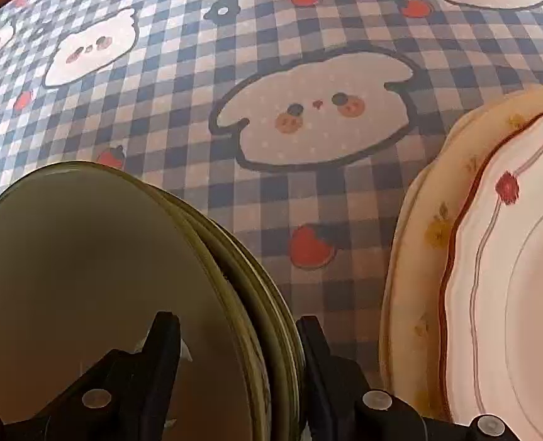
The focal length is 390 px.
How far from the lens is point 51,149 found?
0.256 m

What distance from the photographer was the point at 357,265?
0.179 meters

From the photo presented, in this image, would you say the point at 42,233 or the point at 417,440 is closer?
the point at 417,440

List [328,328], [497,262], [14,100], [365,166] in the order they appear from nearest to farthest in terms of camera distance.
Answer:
1. [497,262]
2. [328,328]
3. [365,166]
4. [14,100]

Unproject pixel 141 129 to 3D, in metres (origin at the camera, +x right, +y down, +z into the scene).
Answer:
(-0.084, -0.060, 0.239)

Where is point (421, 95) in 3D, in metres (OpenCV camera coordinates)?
(0.087, -0.070, 0.201)

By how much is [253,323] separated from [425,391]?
72 millimetres

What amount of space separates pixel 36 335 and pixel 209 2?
26.9cm

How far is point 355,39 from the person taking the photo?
0.740 ft

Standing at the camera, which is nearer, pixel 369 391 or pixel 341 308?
pixel 369 391

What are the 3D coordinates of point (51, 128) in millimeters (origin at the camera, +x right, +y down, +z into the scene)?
(-173, -75, 266)

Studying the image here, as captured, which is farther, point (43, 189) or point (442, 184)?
point (442, 184)

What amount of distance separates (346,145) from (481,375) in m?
0.133

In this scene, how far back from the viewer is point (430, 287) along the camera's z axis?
0.416 ft

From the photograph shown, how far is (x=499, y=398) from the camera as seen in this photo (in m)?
0.109

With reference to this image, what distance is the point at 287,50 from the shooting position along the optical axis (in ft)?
0.769

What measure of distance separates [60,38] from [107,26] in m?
0.065

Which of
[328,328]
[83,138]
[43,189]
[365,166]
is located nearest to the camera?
[43,189]

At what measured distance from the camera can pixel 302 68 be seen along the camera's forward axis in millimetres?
226

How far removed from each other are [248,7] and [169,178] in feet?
0.486

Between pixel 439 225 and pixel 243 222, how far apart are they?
0.332 feet

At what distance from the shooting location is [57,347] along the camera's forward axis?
0.412ft

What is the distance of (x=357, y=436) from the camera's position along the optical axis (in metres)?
0.070
